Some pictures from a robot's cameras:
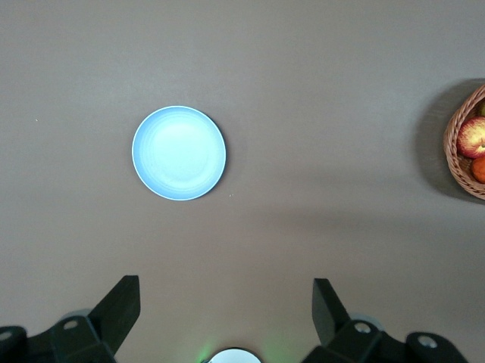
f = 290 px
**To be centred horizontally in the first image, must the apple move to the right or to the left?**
left

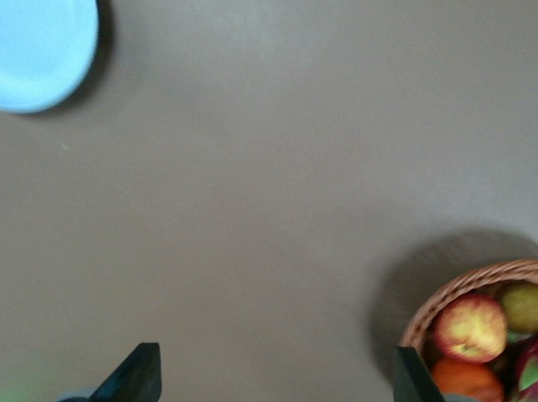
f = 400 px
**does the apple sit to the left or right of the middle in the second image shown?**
right

